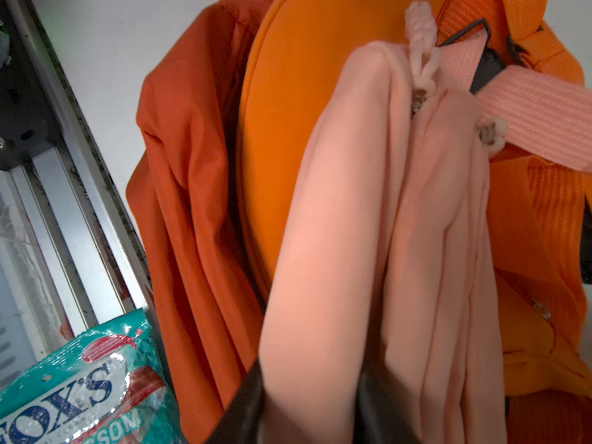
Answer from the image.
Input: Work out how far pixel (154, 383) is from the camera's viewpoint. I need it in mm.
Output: Approximately 177 mm.
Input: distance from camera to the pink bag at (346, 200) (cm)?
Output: 7.2 cm from the camera.
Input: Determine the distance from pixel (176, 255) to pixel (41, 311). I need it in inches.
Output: About 6.4 in, straight-line.
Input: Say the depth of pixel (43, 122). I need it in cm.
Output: It's 21.5 cm away.
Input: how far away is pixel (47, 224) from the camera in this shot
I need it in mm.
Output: Estimated at 216 mm.
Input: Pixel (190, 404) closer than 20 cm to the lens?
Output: yes
